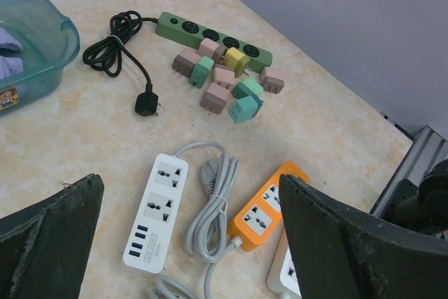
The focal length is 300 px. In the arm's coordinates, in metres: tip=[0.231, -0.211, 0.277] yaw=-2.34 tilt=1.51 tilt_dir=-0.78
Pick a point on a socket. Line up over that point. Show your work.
Socket: pixel (148, 241)
Spot straight below the gripper: (139, 289)
Offset right in the image ≈ 0.003 m
Offset up in the image ≈ 0.047 m
Image right, in the arm's axes = (cos(yaw), sin(yaw)) = (cos(-2.34), sin(-2.34)) = (-0.696, -0.718)
Image up, in the arm's axes = (-sin(yaw), cos(yaw)) = (0.718, -0.696)
Move = offset right * image right + offset up * image up = 0.003 * (-0.696, -0.718) + 0.047 * (0.718, -0.696) = (0.032, -0.035) m
Target = tip + move = (0.231, -0.211) + (0.032, -0.035) = (0.263, -0.246) m
Distance to move = sqrt(0.032^2 + (-0.035)^2) = 0.047 m
Lined up before moving (within 0.02 m)? 0.047 >= 0.02, so no
